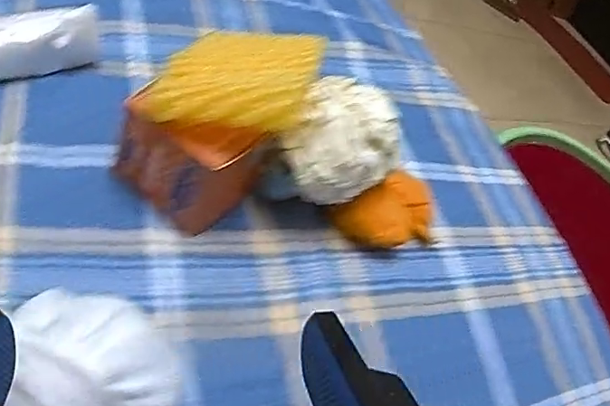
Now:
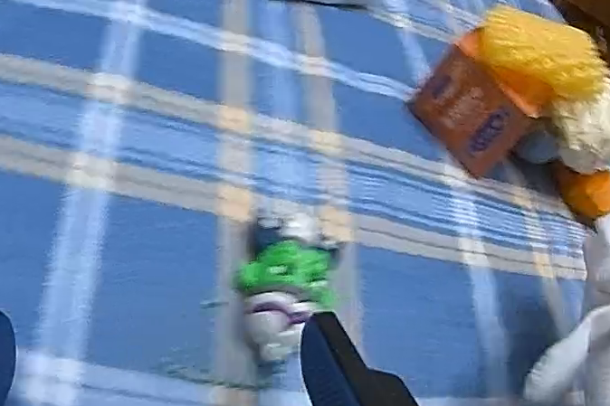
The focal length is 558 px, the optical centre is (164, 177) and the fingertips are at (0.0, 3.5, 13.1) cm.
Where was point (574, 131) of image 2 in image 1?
[304, 163]
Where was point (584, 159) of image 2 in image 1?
[324, 191]
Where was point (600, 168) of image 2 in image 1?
[354, 194]
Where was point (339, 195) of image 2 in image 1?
out of view
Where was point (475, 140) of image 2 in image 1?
[176, 199]
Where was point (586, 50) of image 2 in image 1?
[312, 66]
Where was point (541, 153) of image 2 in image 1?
[280, 190]
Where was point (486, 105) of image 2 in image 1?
[173, 161]
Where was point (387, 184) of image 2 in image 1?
[63, 270]
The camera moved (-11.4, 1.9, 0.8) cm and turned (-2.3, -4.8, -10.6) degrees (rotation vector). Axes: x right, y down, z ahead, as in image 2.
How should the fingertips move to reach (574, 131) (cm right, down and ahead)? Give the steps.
Match in image 1: (304, 163)
Lens distortion: too large to triangulate
Estimated depth ≈ 20.1 cm
Right of the camera ≈ 18.5 cm
Down from the camera ≈ -2.1 cm
From the fingertips = (right, down, depth) − fingertips = (18.5, -2.1, 20.1) − (0.0, 3.5, 13.1) = (18.5, -5.6, 7.0) cm
Would closing now pinch that exact spot? no
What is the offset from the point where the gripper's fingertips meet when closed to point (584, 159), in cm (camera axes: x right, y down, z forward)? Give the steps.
Match in image 1: (324, 191)
Lens distortion: too large to triangulate
Estimated depth ≈ 20.4 cm
Right of the camera ≈ 19.4 cm
Down from the camera ≈ -0.8 cm
From the fingertips = (right, down, depth) − fingertips = (19.4, -0.8, 20.4) − (0.0, 3.5, 13.1) = (19.4, -4.3, 7.3) cm
Would closing now pinch that exact spot? no
